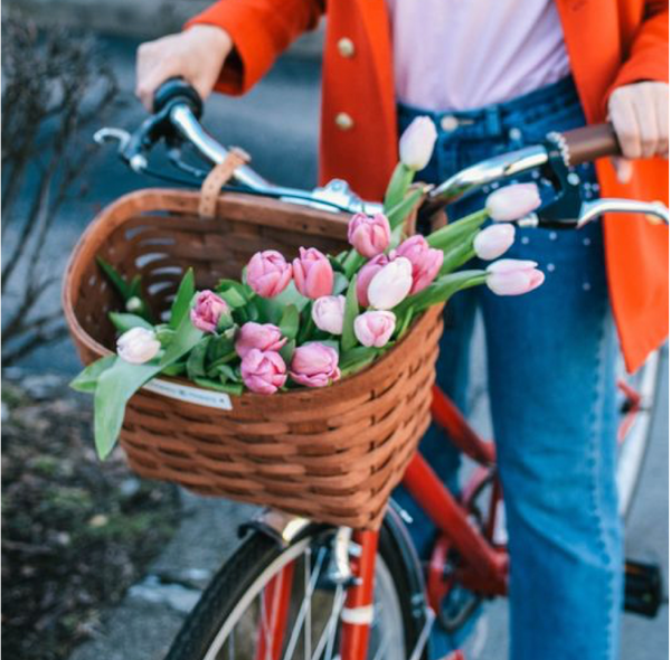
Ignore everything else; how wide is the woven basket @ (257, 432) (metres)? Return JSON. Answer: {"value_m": 0.36}
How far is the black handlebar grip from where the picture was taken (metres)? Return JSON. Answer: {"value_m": 1.67}
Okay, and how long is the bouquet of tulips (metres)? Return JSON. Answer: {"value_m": 0.41}
